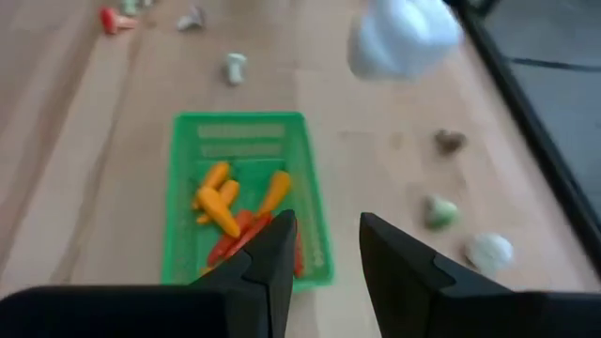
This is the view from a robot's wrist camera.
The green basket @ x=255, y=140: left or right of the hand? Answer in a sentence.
Compared with the jaws, the green basket @ x=255, y=140 is off to the left.
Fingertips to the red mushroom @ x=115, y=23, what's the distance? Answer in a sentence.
Distance from the claw tips to the red mushroom @ x=115, y=23 is estimated at 38.9 centimetres.
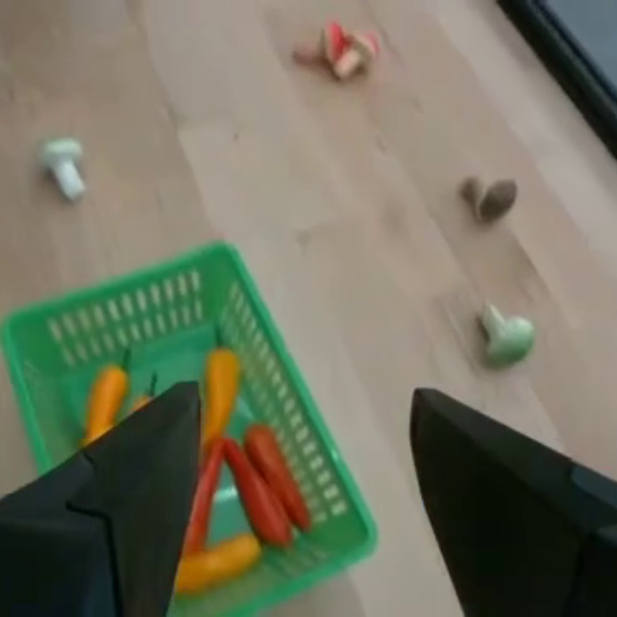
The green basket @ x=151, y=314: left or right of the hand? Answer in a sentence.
Compared with the jaws, the green basket @ x=151, y=314 is off to the left.
